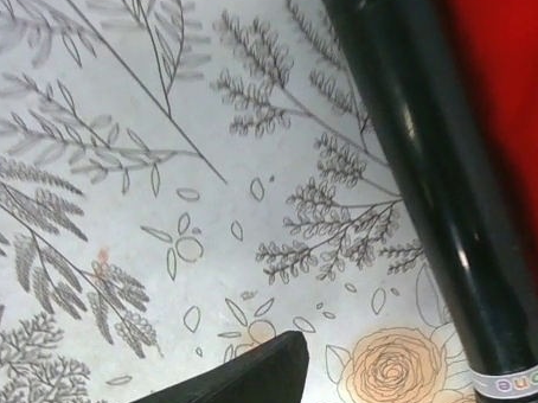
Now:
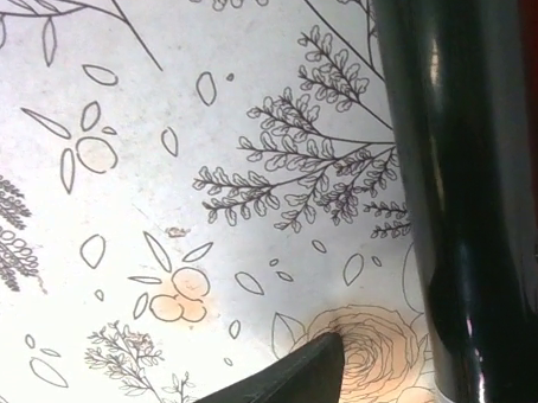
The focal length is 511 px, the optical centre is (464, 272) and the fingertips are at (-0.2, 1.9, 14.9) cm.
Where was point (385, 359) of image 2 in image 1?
[415, 370]
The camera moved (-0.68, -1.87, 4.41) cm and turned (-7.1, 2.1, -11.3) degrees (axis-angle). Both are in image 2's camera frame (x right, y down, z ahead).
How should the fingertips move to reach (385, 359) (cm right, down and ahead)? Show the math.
Same point in image 1: (415, 370)
Lens distortion: small
Corrected for the turn = (415, 370) rotated by (7.1, -2.1, 11.3) degrees = (385, 293)
Disparity in y = 293 - 359 = -66 px
Pixels from centre = 293 - 272 = 21 px
Depth = (focal length * move down - pixels from centre * move ahead) / disparity = (511 * (-1.87) - 21 * 4.41) / (-66) = (-955.57 - 92.61) / (-66) = -1048.18 / (-66) = 15.9 cm
Right of the camera = (x - centre x) * depth / focal length = (385 - 464) * 15.9 / 511 = -2.5 cm
Down from the camera = (y - centre y) * depth / focal length = (359 - 272) * 15.9 / 511 = 2.7 cm
Offset = (right, down, depth) - fingertips = (-2.5, 2.7, 15.9) - (-0.2, 1.9, 14.9) = (-2.3, 0.8, 1.0) cm
Between the fingers? maybe
